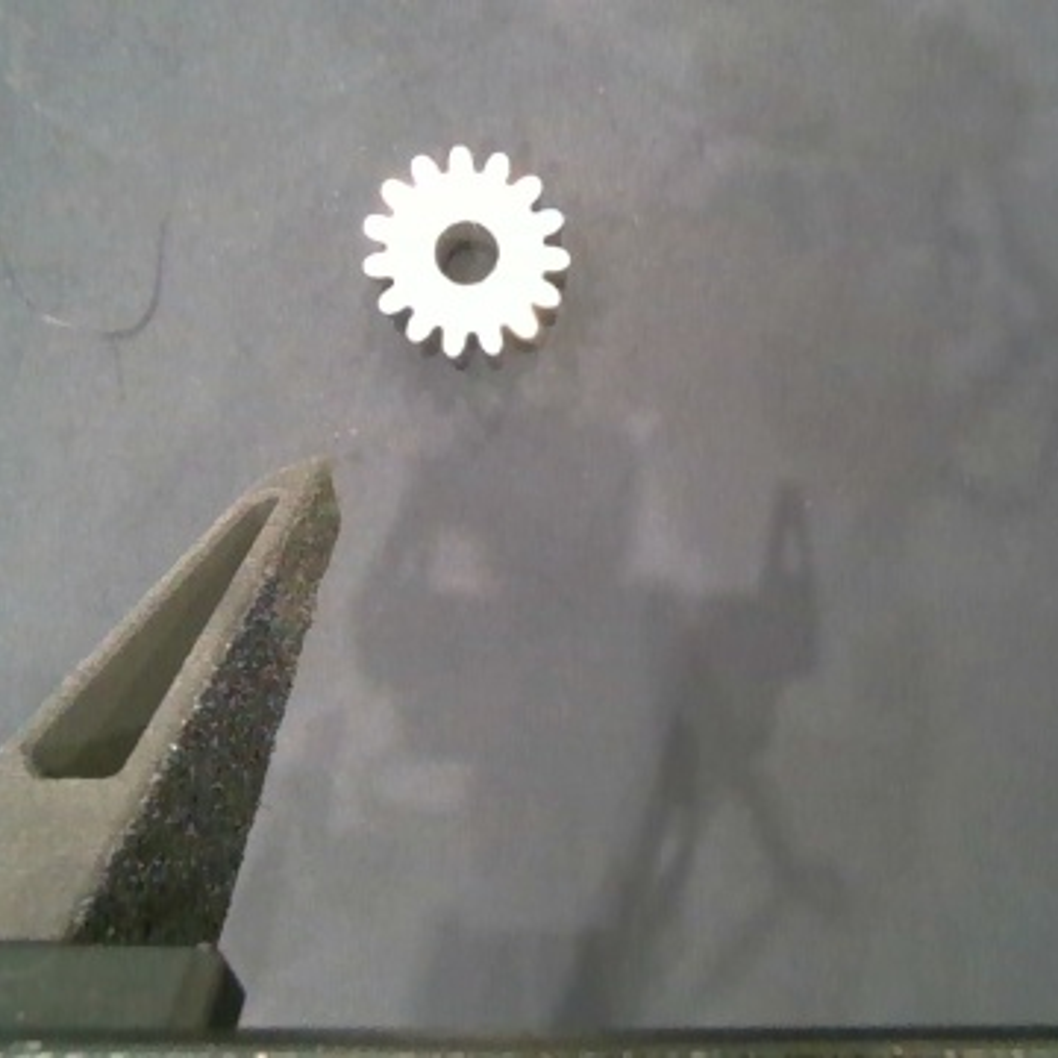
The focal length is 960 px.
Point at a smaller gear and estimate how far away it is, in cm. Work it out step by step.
Position in the image: (471, 263)
Endpoints: (451, 151), (479, 346)
Size in the image = √((479 − 451)² + (346 − 151)²) = 197 px
Real size ≈ 4.6 cm
Depth = focal length × real size ÷ size in the image = 960 × 4.6 ÷ 197 = 22.4 cm
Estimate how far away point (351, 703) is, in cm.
26.9
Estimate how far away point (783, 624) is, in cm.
27.5
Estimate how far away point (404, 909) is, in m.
0.276
